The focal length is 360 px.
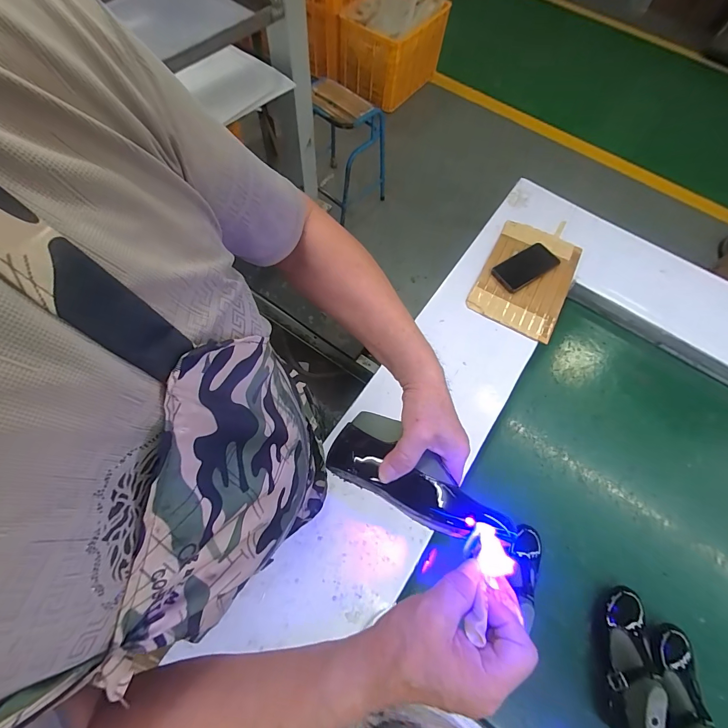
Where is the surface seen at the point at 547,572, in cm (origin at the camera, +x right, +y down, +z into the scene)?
(33.4, 38.0, 65.9)

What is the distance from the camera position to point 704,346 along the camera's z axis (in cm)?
85.6

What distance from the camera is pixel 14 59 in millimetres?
144

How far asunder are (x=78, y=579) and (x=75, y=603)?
0.040 ft

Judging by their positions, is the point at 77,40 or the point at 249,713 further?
the point at 249,713

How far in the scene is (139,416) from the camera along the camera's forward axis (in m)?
0.184

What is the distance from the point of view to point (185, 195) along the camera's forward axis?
21.8 cm

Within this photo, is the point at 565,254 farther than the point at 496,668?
Yes

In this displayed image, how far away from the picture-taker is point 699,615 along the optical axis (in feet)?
2.125

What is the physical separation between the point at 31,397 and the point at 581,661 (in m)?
0.854

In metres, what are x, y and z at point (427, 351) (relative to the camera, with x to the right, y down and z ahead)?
(0.069, -0.013, 0.390)

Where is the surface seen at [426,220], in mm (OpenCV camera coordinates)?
(367, -843, 2123)

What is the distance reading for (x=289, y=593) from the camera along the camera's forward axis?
22.40 inches

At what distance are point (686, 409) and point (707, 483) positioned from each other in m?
0.157

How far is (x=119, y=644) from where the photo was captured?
21.1cm

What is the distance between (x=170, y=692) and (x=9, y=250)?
330mm

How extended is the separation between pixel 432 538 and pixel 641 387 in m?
0.599

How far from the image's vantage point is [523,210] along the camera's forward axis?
3.089 feet

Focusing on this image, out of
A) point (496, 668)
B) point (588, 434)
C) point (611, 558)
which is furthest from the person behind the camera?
point (588, 434)

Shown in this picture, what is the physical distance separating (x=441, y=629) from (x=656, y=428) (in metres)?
0.788

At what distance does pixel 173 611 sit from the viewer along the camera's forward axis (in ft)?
0.798

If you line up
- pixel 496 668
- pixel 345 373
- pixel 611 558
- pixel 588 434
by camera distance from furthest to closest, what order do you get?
pixel 345 373
pixel 588 434
pixel 611 558
pixel 496 668

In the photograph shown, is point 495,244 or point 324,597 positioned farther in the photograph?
point 495,244
